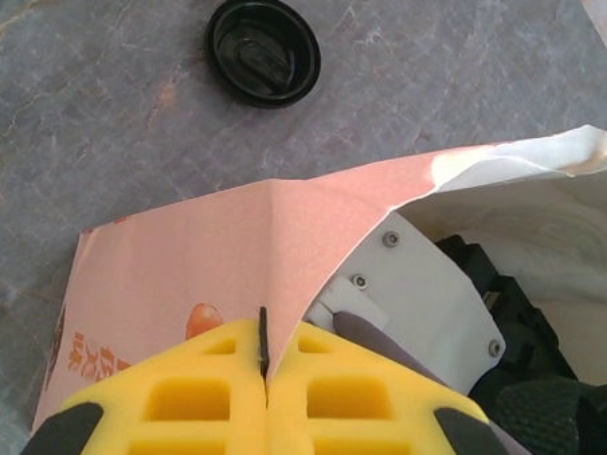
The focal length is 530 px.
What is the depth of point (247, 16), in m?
0.40
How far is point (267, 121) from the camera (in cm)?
39.8
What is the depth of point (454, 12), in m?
0.53
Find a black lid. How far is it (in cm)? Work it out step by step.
Position in the image: (261, 46)
Endpoints: (218, 8), (305, 94)
Size in pixels = sqrt((305 - 218)**2 + (94 - 8)**2) = 122 px
Physical size ~ 8.8 cm
Distance = focal length * physical size / size in pixels = 530 * 8.8 / 122 = 38.2 cm
